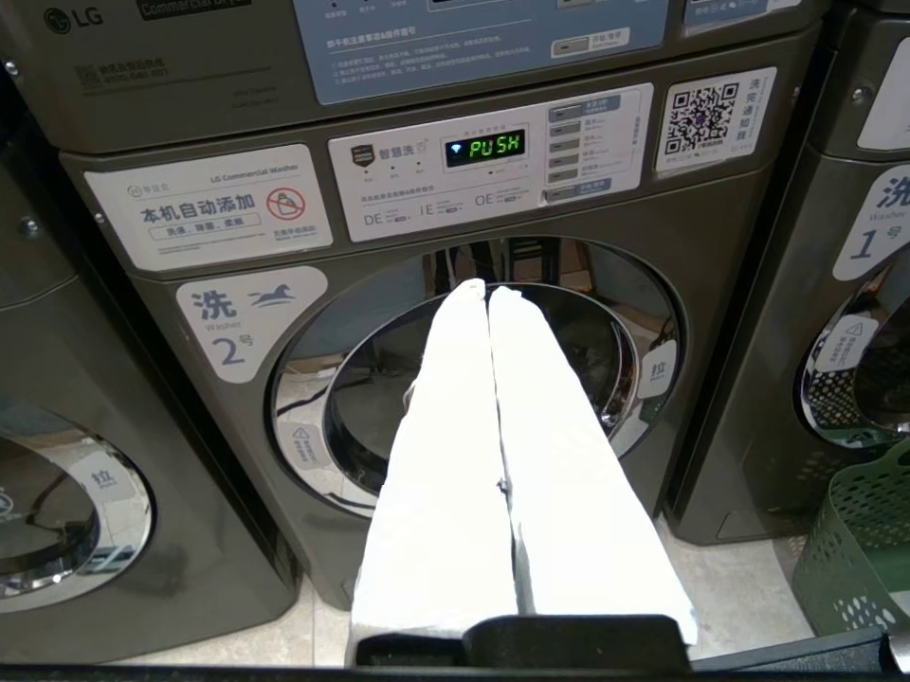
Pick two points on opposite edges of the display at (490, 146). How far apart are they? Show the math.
Actual size ≈ 6.8 cm
Edges: (446, 155), (524, 140)
Size in the image = sqrt((524 - 446)^2 + (155 - 140)^2) = 79 px
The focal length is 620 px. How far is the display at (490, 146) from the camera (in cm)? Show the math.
Distance from the camera = focal length * actual size / size in the image = 620 * 6.8 / 79 = 53.4 cm
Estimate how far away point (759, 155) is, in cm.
60.4
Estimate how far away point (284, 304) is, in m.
0.622
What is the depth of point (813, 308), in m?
0.746
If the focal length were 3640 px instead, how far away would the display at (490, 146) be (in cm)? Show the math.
Distance from the camera = focal length * actual size / size in the image = 3640 * 6.8 / 79 = 313.3 cm
